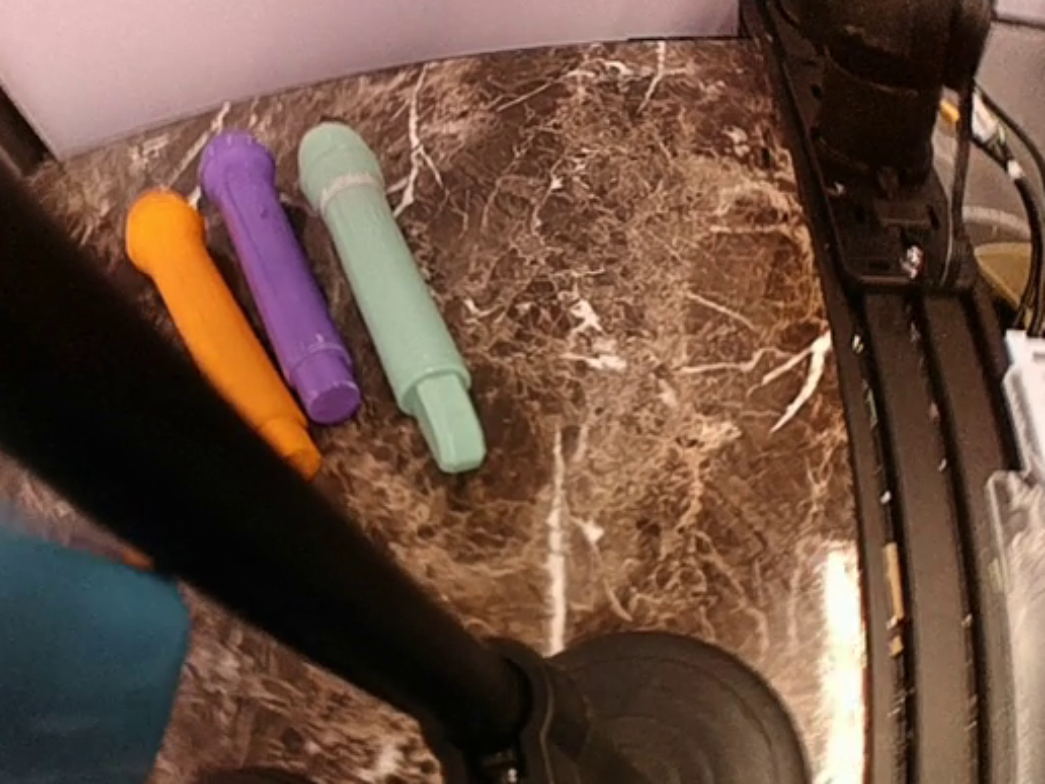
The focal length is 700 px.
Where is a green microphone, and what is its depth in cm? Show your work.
Location: (343, 185)
Edges: (361, 312), (424, 284)
Span in pixels = √((424 − 361)² + (312 − 284)²) = 69 px
True span ≈ 3.1 cm
Depth = focal length × true span ÷ span in pixels = 700 × 3.1 ÷ 69 = 31.4 cm
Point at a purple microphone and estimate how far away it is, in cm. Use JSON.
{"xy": [235, 169], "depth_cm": 36.3}
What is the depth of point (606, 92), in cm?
38.5
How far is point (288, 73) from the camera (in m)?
0.532
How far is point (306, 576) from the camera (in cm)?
4.8
